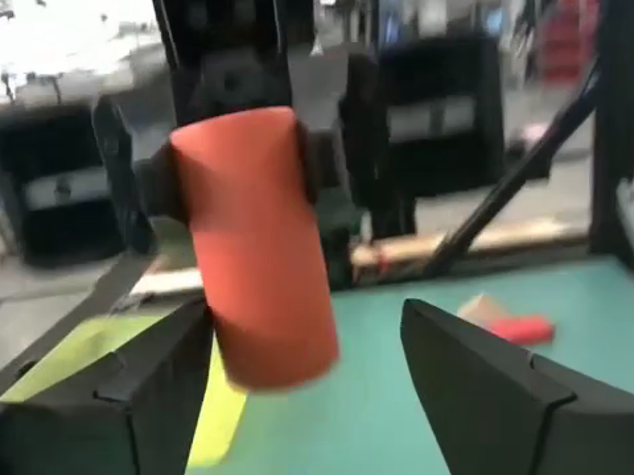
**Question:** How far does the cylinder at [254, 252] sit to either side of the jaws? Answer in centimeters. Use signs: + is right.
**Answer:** -1.4

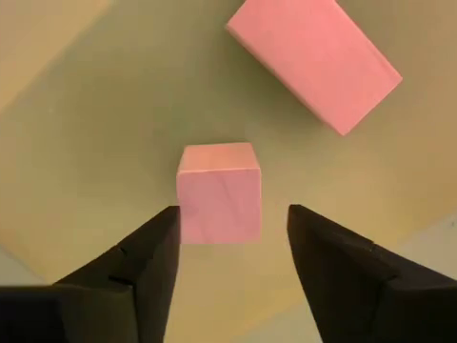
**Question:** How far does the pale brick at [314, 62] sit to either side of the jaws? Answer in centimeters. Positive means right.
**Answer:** 2.6

